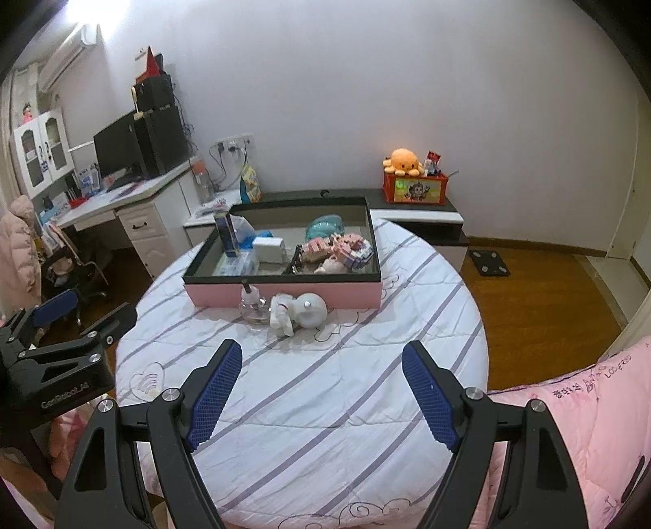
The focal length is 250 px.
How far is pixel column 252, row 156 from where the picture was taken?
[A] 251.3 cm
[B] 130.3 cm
B
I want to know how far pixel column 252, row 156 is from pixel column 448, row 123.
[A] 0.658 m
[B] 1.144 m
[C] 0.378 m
B
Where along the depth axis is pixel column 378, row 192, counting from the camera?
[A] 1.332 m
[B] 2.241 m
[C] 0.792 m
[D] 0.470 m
A
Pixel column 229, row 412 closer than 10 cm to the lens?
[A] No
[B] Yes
A
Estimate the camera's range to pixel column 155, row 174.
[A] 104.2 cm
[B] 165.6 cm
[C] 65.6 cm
A
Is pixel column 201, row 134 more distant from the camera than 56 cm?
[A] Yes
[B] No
A
